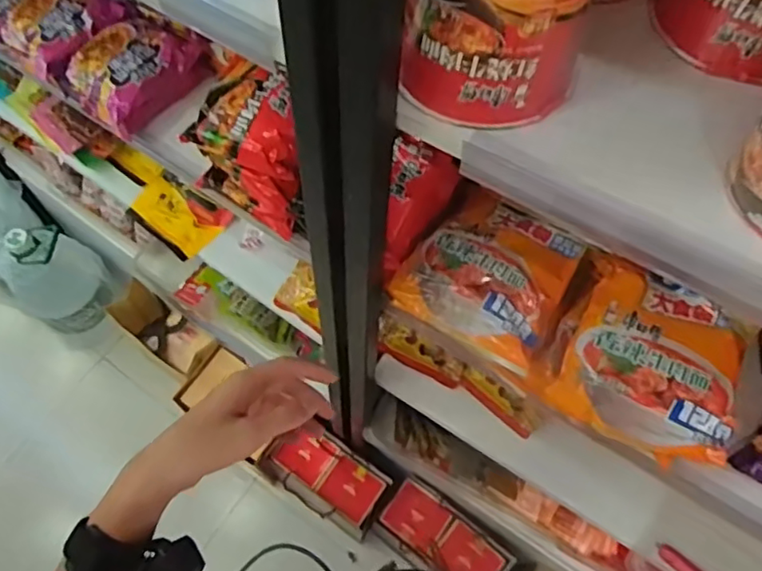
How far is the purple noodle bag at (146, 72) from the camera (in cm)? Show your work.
Edge pixels: (89, 116), (193, 33)
Physical span ~ 18.1 cm
Span in pixels = sqrt((193 - 89)**2 + (116 - 33)**2) = 133 px
Focal length ~ 610 px
Distance from the camera = focal length * physical span / span in pixels = 610 * 18.1 / 133 = 83.0 cm
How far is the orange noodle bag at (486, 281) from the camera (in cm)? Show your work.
Edge pixels: (417, 246), (556, 323)
Physical span ~ 16.5 cm
Span in pixels = sqrt((556 - 417)**2 + (323 - 246)**2) = 159 px
Distance from the camera = focal length * physical span / span in pixels = 610 * 16.5 / 159 = 63.3 cm
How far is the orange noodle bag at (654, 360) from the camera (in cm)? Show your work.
Edge pixels: (566, 342), (735, 423)
Physical span ~ 17.7 cm
Span in pixels = sqrt((735 - 566)**2 + (423 - 342)**2) = 187 px
Distance from the camera = focal length * physical span / span in pixels = 610 * 17.7 / 187 = 57.7 cm
